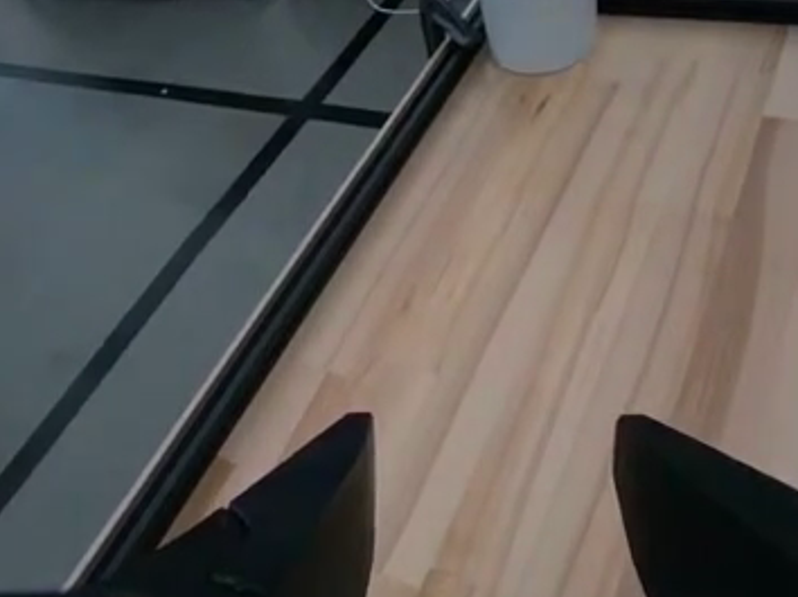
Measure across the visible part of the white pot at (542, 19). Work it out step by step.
True span ≈ 9.2 cm
Opposite edges: (482, 13), (597, 1)
Apparent span = √((597 - 482)² + (13 - 1)²) = 116 px
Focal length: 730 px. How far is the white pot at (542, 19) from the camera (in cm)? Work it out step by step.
Depth = focal length × true span / apparent span = 730 × 9.2 / 116 = 57.9 cm
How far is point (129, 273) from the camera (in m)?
1.855
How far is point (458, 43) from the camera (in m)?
0.635
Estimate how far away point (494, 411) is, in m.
0.427
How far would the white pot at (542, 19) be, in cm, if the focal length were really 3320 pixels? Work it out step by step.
Depth = focal length × true span / apparent span = 3320 × 9.2 / 116 = 263.3 cm
